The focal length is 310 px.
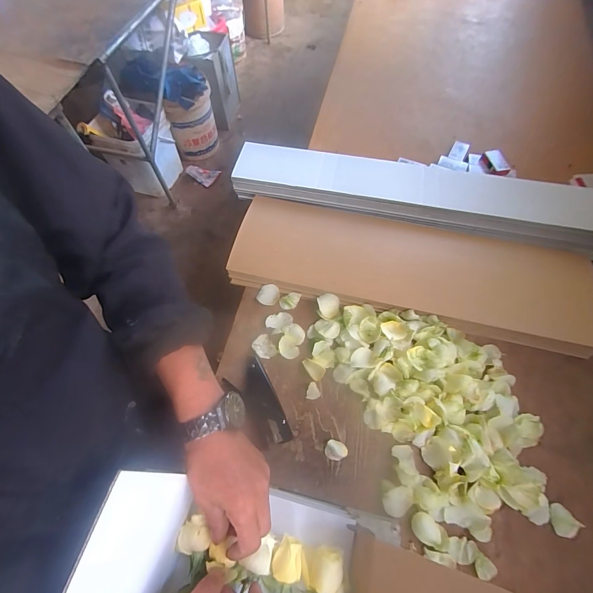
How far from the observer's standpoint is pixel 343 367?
0.568 meters

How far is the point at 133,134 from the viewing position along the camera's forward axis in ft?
4.469

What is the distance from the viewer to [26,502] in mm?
177

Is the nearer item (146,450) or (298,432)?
(146,450)

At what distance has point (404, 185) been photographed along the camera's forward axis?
2.274ft

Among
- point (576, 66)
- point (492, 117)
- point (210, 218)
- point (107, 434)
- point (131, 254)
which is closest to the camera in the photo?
point (107, 434)

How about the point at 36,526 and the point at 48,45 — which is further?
the point at 48,45

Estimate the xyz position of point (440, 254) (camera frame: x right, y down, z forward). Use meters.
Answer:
(0.290, -0.083, 0.646)

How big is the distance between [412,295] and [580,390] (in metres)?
0.332

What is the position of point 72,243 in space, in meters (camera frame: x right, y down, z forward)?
(-0.177, -0.041, 0.246)

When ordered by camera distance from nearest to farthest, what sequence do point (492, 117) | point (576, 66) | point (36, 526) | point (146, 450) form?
point (36, 526), point (146, 450), point (492, 117), point (576, 66)

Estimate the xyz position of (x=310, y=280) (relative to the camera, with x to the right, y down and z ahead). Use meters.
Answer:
(0.027, -0.028, 0.611)

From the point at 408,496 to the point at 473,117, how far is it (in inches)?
40.12

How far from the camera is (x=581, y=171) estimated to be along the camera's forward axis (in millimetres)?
836

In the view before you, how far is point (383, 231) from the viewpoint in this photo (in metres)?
0.666

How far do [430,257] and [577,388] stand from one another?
13.51 inches

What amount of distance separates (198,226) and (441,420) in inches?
54.80

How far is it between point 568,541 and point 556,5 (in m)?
1.739

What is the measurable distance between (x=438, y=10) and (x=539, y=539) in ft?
5.184

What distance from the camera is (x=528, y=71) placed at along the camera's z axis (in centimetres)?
101.1

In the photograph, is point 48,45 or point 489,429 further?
point 48,45

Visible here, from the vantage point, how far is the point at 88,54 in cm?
97.7

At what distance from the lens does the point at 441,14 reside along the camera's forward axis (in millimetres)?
1184
